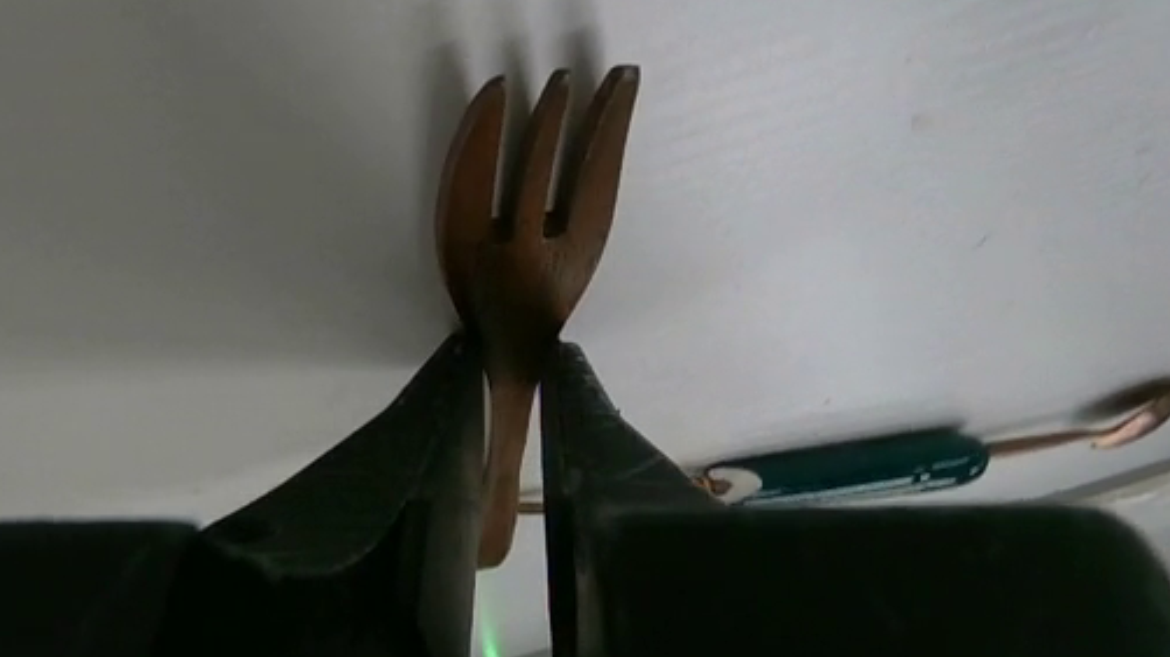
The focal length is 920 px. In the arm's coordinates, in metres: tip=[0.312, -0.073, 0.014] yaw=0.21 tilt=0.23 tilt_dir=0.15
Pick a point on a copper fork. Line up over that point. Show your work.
Copper fork: pixel (520, 257)
Going straight down, the gripper lands at: (507, 348)
Gap right in the image ~ 0.002 m
Gap up in the image ~ 0.030 m
Image right, in the arm's axes = (cos(yaw), sin(yaw)) = (cos(0.21), sin(0.21)) = (0.978, 0.208)
Image up, in the arm's axes = (-sin(yaw), cos(yaw)) = (-0.208, 0.978)
Move = gap right * image right + gap up * image up = 0.002 * (0.978, 0.208) + 0.030 * (-0.208, 0.978) = (-0.004, 0.030) m
Goal = tip + move = (0.312, -0.073) + (-0.004, 0.030) = (0.308, -0.043) m
Length of the move = sqrt((-0.004)**2 + 0.030**2) = 0.030 m
Already lined up (within 0.02 m)? 0.030 >= 0.02, so no
